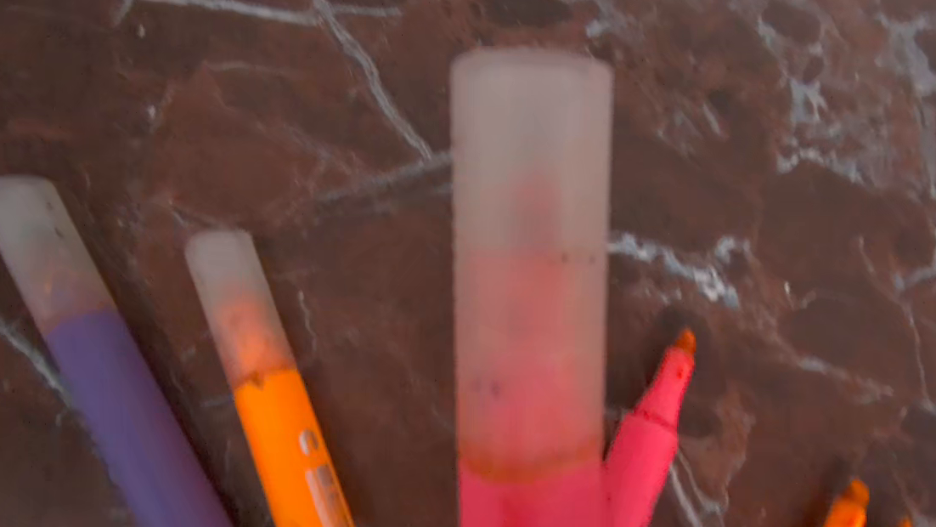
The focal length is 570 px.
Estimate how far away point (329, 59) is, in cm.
16.5
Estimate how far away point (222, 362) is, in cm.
13.5
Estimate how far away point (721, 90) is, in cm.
18.1
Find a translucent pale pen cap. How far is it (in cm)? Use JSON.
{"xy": [225, 267], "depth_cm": 13.8}
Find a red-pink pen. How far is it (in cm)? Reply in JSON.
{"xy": [645, 441], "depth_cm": 14.1}
